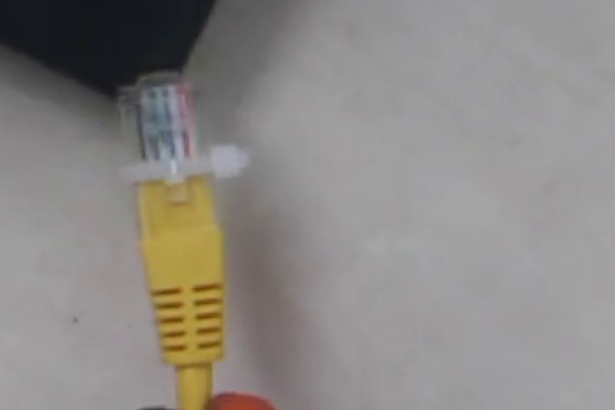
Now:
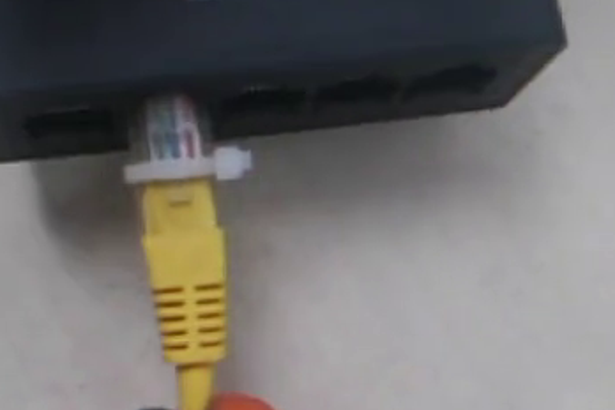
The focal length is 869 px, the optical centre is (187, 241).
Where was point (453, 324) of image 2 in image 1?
[323, 188]
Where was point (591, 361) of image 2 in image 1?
[469, 186]
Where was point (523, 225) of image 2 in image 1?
[371, 70]
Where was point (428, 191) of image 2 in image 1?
[266, 64]
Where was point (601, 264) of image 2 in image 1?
[459, 87]
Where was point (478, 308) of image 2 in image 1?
[344, 166]
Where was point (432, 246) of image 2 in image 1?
[283, 118]
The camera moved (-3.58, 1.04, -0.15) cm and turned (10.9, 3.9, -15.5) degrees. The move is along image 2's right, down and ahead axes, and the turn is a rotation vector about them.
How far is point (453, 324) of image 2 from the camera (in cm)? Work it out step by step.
In image 1: (323, 188)
Lens distortion: small
With the camera's turn undone = (323, 188) rotated by (-10.9, -3.9, 15.5) degrees = (251, 382)
Disparity in x = 251 - 453 = -202 px
Pixels from centre = 251 - 187 = 64 px
Depth = (focal length * move right - pixels from centre * move ahead) / disparity = (869 * (-3.58) - 64 * (-0.15)) / (-202) = (-3111.02 - (-9.6)) / (-202) = -3101.42 / (-202) = 15.4 cm
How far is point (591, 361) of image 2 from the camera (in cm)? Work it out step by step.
In image 1: (469, 186)
Lens distortion: small
With the camera's turn undone = (469, 186) rotated by (-10.9, -3.9, 15.5) degrees = (391, 419)
Disparity in x = 391 - 591 = -200 px
Pixels from centre = 391 - 187 = 204 px
Depth = (focal length * move right - pixels from centre * move ahead) / disparity = (869 * (-3.58) - 204 * (-0.15)) / (-200) = (-3111.02 - (-30.6)) / (-200) = -3080.42 / (-200) = 15.4 cm
